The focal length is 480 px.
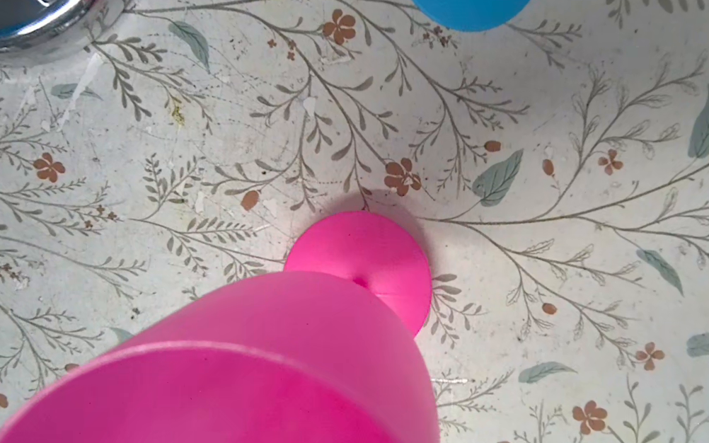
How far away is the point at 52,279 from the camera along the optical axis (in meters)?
0.29

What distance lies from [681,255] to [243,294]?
23.5 centimetres

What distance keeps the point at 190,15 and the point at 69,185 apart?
0.338 feet

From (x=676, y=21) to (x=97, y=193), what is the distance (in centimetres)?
30.8

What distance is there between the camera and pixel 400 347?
0.333 feet

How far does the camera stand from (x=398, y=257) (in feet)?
0.80

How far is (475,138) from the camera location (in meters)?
0.24

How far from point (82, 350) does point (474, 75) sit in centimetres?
25.0

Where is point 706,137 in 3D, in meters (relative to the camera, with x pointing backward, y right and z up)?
(-0.219, 0.184, 0.041)

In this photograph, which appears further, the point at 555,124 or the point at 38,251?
the point at 38,251

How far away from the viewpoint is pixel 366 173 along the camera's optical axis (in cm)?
25.2

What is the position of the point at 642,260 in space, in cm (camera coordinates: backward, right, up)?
(-23.1, 15.6, -1.9)

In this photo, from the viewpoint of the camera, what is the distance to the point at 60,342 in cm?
29.0

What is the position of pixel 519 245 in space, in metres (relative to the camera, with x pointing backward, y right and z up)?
(-0.242, 0.089, -0.012)

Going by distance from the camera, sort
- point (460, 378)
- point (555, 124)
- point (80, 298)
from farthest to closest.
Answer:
point (80, 298) → point (460, 378) → point (555, 124)

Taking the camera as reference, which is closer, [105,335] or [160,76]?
[160,76]

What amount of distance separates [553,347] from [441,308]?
0.215 ft

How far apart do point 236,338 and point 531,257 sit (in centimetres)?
19.8

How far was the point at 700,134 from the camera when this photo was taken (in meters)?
0.22

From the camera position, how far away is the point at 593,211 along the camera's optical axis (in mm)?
233

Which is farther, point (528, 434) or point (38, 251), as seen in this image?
point (38, 251)

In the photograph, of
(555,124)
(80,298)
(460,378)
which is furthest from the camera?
(80,298)

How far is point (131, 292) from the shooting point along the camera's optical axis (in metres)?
0.28
